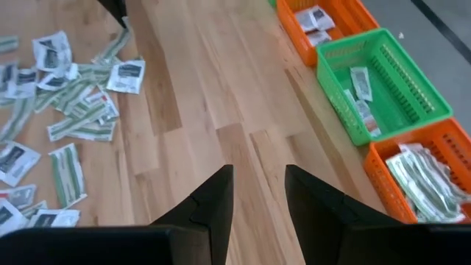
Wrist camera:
Query: How much approach distance remains between the fingertips and the green basket located at (408, 106)?
A. 22.7 cm
B. 15.0 cm
C. 6.5 cm
D. 9.9 cm
Result: A
Query: Robot, is the orange basket located at (442, 136) under 20 cm from your finger tips?
A. Yes
B. No
Result: B
Query: Do you know how far the fingertips are from the small white packet located at (358, 72)?
A. 19.5 cm
B. 33.4 cm
Result: B
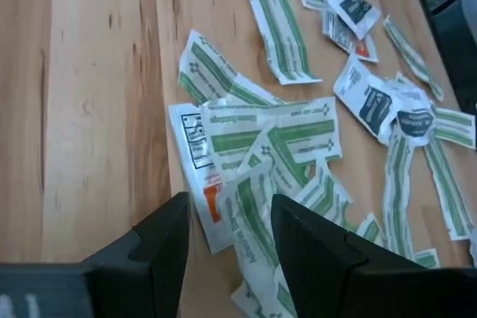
Query: How much approach distance remains between the fingertips and the green-striped packet located at (411, 56)?
A. 139.0 cm
B. 35.4 cm
C. 17.9 cm
D. 70.2 cm
Result: C
Query: Robot, is the white packet located at (368, 97) under 7.1 cm from your finger tips?
A. Yes
B. No
Result: B
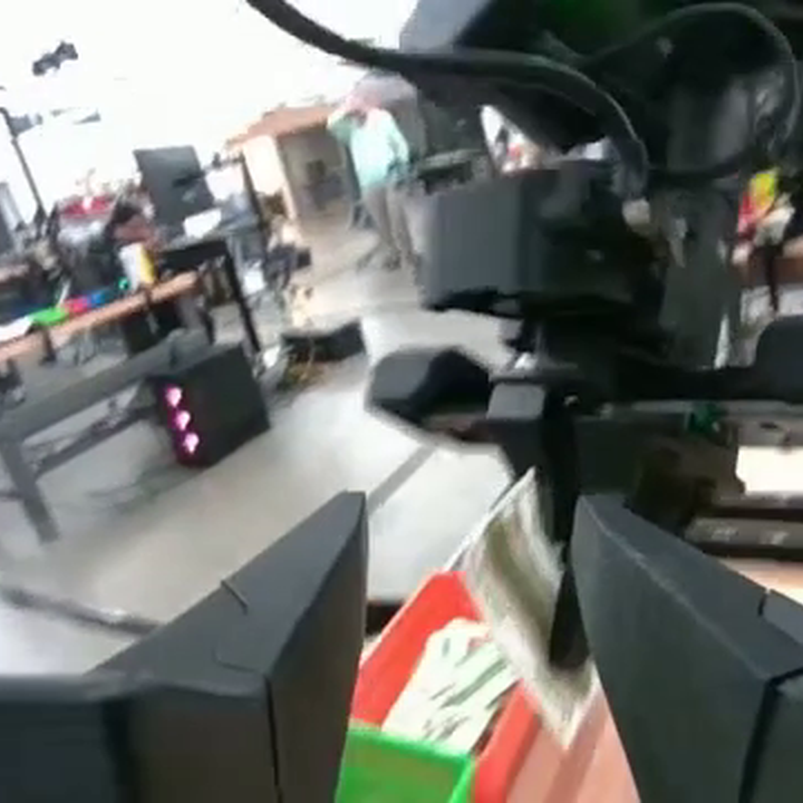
Query: How much approach distance remains between the fingertips and the red basket located at (440, 603)?
A. 16.4 cm
B. 33.8 cm
C. 69.7 cm
D. 143.5 cm
Result: B
Query: Robot, is the green basket located at (400, 770) under 62 cm from your finger tips?
A. Yes
B. No
Result: A
